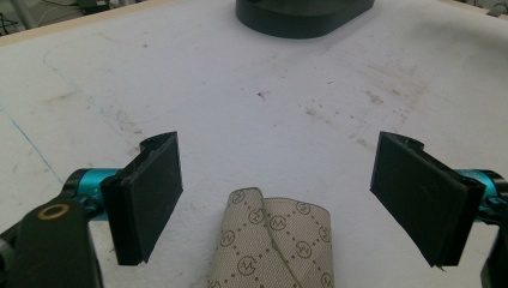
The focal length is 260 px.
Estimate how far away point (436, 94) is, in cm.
28.0
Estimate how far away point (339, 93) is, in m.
0.27
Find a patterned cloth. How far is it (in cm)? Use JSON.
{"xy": [272, 244], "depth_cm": 12.2}
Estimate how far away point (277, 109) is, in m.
0.24
